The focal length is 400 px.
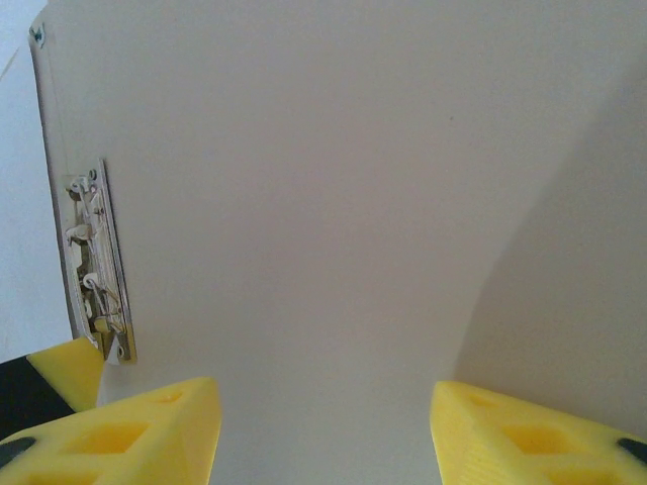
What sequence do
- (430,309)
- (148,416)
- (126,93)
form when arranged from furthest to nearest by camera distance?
(126,93), (430,309), (148,416)

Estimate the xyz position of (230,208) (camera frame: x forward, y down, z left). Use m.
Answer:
(0.142, -0.013, 0.033)

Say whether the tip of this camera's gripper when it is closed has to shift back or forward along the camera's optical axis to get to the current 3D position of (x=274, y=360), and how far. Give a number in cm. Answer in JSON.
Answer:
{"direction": "forward", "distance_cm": 4.0}

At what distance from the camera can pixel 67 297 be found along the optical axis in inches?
9.55

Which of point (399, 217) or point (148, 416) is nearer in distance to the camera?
point (148, 416)

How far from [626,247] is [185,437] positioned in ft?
0.294

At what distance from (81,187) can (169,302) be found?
9.9cm

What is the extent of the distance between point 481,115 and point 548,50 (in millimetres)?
17

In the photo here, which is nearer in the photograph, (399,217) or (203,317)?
(399,217)

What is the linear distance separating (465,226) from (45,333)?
294 mm

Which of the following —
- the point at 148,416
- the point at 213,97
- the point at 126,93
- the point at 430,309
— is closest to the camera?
the point at 148,416

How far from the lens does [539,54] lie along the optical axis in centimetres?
8.0

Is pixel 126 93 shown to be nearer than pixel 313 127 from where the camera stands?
No

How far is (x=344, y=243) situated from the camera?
113mm

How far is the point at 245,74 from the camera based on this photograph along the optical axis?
0.436 feet

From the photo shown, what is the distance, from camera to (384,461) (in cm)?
11.0

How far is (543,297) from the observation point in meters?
0.083

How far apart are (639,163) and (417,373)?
66 mm

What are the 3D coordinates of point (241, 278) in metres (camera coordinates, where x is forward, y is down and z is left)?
(0.141, 0.011, 0.029)

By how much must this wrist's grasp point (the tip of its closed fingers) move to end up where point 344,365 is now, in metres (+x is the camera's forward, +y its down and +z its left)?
(0.023, -0.001, -0.005)

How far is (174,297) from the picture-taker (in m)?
0.168

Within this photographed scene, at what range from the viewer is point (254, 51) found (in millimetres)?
130

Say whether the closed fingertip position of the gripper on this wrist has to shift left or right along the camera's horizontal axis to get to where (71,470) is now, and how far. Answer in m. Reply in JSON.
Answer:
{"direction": "left", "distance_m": 0.038}

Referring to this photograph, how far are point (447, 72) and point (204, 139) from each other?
0.302ft

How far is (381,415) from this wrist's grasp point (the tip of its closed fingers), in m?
0.025

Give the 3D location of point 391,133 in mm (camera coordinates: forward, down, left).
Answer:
(102, -29, -17)

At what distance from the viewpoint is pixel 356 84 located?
10.7 centimetres
